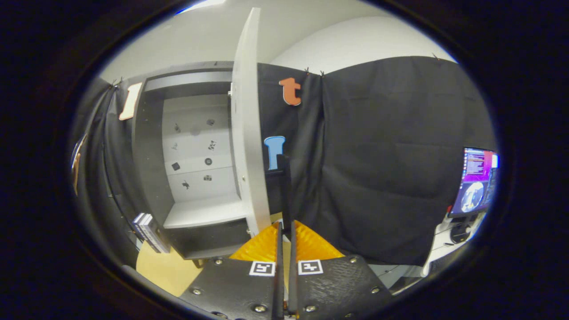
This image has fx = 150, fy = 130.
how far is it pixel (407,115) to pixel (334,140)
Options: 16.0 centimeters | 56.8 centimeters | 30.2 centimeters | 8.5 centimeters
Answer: 56.8 centimeters
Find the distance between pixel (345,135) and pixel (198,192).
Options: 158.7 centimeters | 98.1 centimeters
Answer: 98.1 centimeters
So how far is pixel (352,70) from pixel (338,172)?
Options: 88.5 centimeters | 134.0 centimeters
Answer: 88.5 centimeters
